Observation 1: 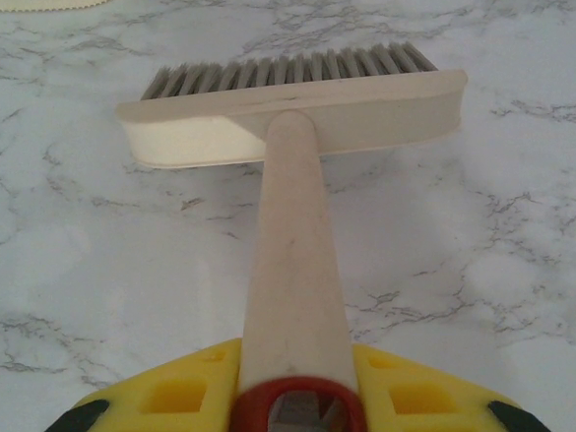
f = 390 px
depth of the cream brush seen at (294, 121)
0.151 m.
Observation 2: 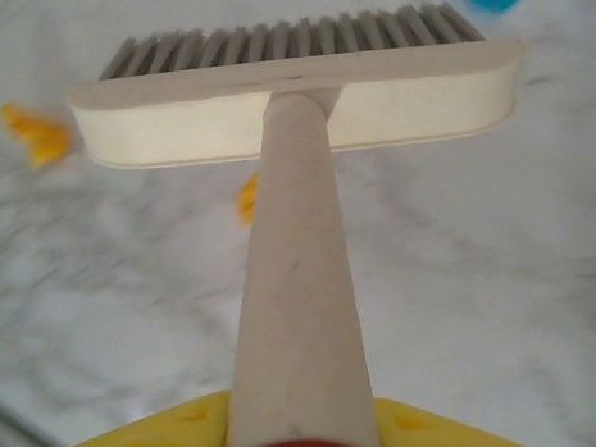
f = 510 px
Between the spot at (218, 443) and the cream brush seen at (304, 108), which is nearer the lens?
The spot at (218, 443).
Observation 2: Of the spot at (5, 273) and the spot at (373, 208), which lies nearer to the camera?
The spot at (373, 208).
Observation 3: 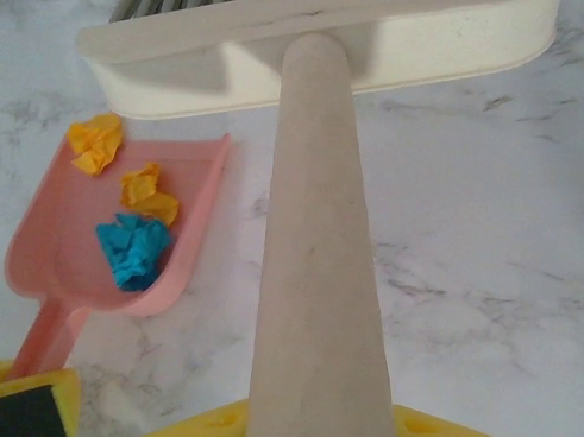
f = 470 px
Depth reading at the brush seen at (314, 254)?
0.089 m.
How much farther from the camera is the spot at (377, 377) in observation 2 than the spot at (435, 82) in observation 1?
0.108 m.
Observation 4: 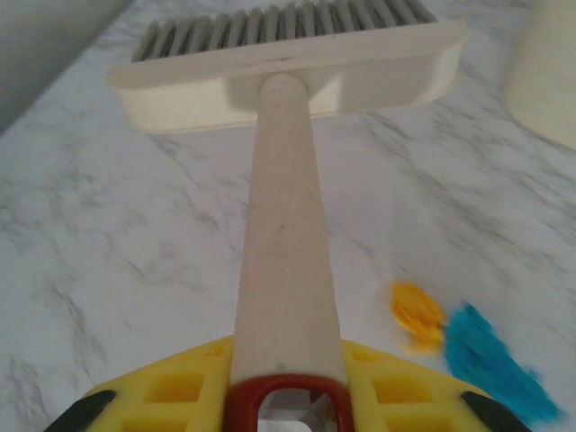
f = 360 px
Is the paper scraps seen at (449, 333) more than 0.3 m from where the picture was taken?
No.
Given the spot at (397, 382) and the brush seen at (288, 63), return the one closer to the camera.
The spot at (397, 382).
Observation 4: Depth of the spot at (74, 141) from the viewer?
0.367 m.
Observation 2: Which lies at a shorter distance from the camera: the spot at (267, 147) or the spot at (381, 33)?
The spot at (267, 147).
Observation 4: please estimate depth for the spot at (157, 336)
0.266 m.
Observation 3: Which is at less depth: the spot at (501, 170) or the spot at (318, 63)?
The spot at (318, 63).
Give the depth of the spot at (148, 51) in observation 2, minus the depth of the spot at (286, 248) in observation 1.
0.108 m.
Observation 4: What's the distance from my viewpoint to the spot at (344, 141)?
0.315 m.
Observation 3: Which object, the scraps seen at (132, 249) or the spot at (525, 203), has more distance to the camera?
The scraps seen at (132, 249).
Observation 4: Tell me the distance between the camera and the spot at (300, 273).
0.081 m.
